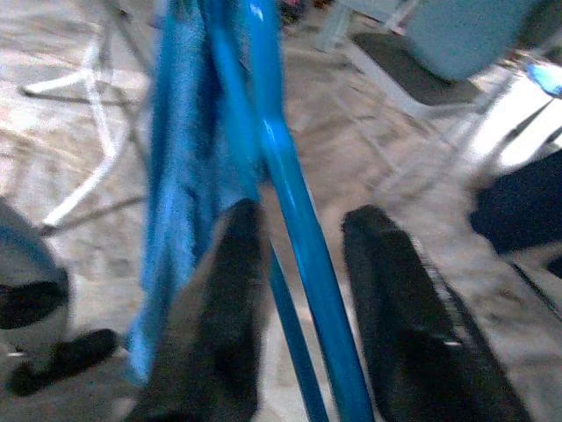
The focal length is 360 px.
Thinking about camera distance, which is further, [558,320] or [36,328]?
[558,320]

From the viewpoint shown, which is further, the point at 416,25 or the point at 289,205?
the point at 416,25

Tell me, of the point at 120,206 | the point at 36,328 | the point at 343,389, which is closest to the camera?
the point at 343,389

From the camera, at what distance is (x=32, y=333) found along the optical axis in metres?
0.493

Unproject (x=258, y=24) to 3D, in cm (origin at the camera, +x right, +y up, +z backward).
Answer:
(-0.6, 4.9, -9.5)

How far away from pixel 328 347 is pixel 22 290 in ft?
1.604

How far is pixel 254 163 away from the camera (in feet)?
0.331

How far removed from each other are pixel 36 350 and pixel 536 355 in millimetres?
1180

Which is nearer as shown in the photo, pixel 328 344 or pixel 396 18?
pixel 328 344

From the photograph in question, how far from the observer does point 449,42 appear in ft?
3.084

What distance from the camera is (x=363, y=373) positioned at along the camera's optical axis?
7.9 centimetres

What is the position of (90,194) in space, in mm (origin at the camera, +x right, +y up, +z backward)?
(-517, 35, -961)

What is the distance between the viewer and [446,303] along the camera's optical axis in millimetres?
62

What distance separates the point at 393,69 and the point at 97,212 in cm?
87.8

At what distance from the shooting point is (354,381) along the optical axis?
7.6cm

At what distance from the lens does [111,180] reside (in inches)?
39.37

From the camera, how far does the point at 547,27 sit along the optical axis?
0.869m

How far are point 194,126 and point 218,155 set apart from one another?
0.017m

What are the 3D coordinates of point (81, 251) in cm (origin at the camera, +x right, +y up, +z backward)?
(-49.3, -10.7, -87.2)

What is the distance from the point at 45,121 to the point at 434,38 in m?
1.167

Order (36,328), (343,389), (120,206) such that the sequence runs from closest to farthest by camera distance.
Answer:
(343,389), (36,328), (120,206)

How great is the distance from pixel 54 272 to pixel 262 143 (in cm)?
48.3

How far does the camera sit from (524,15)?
872mm
